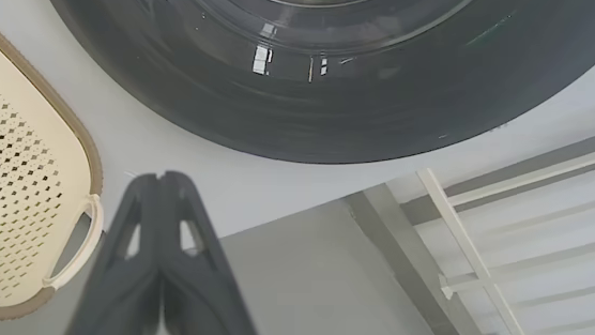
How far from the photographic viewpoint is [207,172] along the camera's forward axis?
52.3 centimetres

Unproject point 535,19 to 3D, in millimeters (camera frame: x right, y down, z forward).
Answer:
(159, -102, 387)

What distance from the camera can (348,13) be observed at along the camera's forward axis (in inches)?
17.08

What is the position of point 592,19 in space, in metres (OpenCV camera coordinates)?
(0.187, -0.097, 0.373)

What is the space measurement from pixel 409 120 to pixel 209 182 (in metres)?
0.207

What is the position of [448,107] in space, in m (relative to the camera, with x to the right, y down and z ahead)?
(0.110, -0.046, 0.422)

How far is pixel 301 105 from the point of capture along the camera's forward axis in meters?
0.439

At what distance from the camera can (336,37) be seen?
43.3cm

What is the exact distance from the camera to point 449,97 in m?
0.421

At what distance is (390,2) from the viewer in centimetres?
42.8

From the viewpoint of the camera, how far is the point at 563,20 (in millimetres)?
380

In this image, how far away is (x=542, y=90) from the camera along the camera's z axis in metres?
0.406

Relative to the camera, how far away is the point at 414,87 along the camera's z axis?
42.7 cm

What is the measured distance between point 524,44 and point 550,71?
0.025 m
